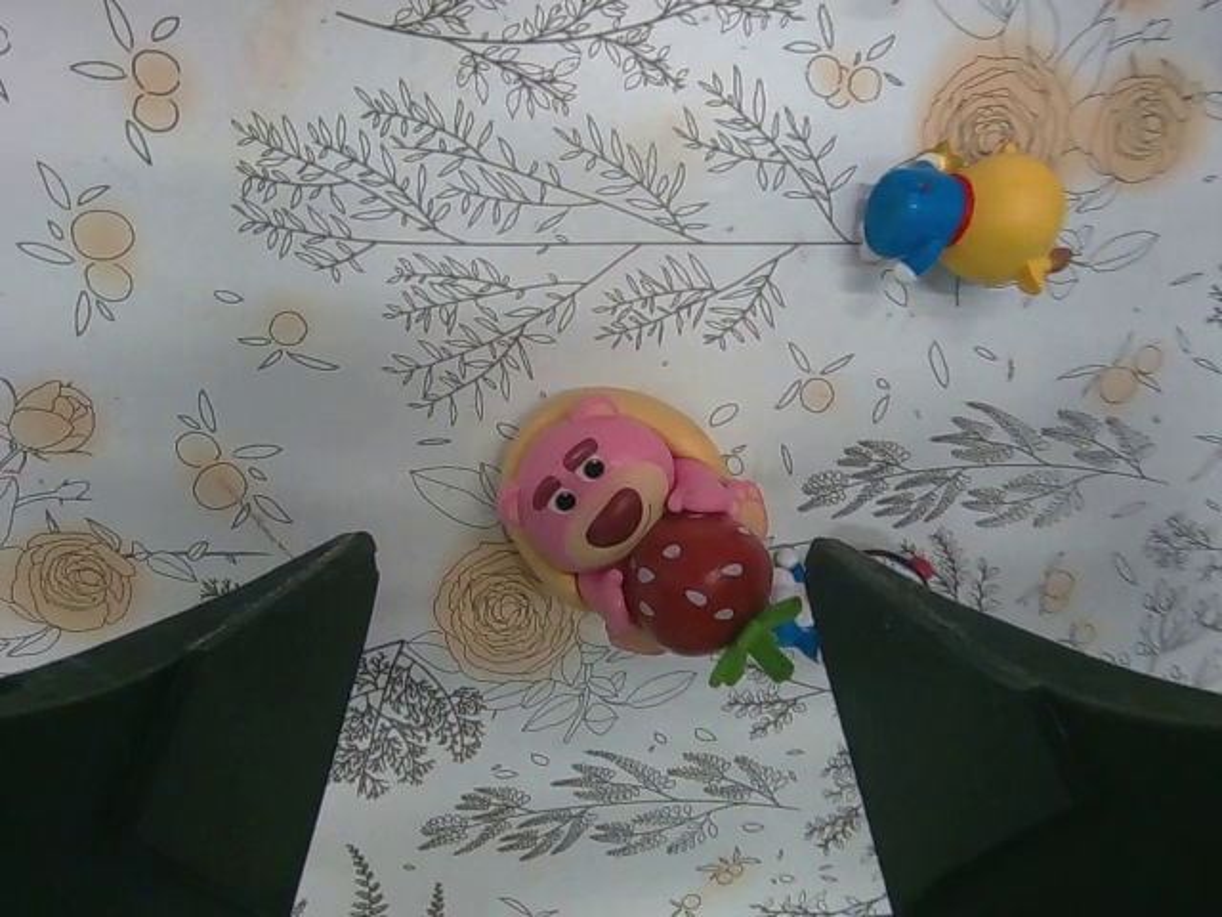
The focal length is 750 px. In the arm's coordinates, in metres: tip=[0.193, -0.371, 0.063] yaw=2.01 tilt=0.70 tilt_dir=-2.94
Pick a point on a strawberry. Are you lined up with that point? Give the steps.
Strawberry: at (701, 587)
Spot straight below the gripper: (582, 544)
Error right in the picture ≈ 0.020 m
Error up in the picture ≈ -0.005 m
Picture right, in the arm's axes = (cos(yaw), sin(yaw)) = (cos(2.01), sin(2.01)) = (-0.425, 0.905)
Picture up, in the arm's axes = (-sin(yaw), cos(yaw)) = (-0.905, -0.425)
Move = error right × picture right + error up × picture up = 0.020 × (-0.425, 0.905) + (-0.005) × (-0.905, -0.425) = (-0.004, 0.020) m
Goal = tip + move = (0.193, -0.371) + (-0.004, 0.020) = (0.189, -0.351) m
Length of the move = √((-0.004)² + 0.020²) = 0.02040 m
Lined up (within 0.02 m)? 0.02040 ≥ 0.02, so no
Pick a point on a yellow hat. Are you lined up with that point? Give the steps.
Yellow hat: at (1012, 214)
Spot straight below the gripper: (582, 544)
Error right in the picture ≈ 0.098 m
Error up in the picture ≈ 0.069 m
Picture right, in the arm's axes = (cos(yaw), sin(yaw)) = (cos(2.01), sin(2.01)) = (-0.425, 0.905)
Picture up, in the arm's axes = (-sin(yaw), cos(yaw)) = (-0.905, -0.425)
Move = error right × picture right + error up × picture up = 0.098 × (-0.425, 0.905) + 0.069 × (-0.905, -0.425) = (-0.104, 0.059) m
Goal = tip + move = (0.193, -0.371) + (-0.104, 0.059) = (0.089, -0.312) m
Length of the move = √((-0.104)² + 0.059²) = 0.120 m
Lined up (within 0.02 m)? 0.120 ≥ 0.02, so no
